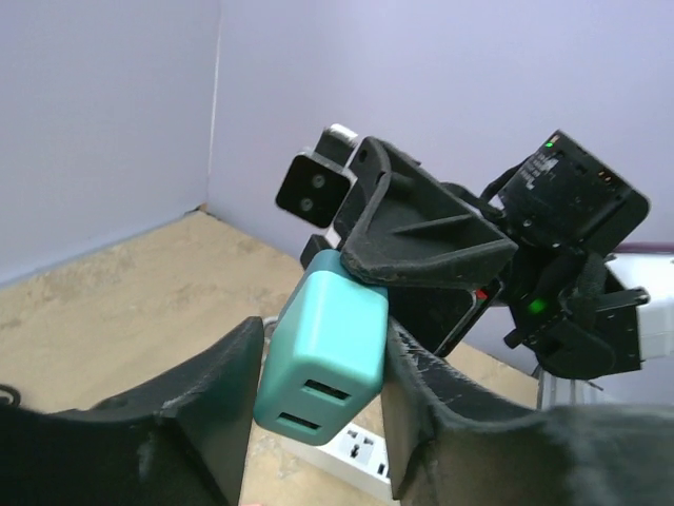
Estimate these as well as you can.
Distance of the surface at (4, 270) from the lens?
57.4 cm
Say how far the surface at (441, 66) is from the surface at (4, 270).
68.9 cm
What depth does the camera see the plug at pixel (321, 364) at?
10.5 cm
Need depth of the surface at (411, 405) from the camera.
8.4 cm
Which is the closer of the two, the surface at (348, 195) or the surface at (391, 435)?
the surface at (391, 435)
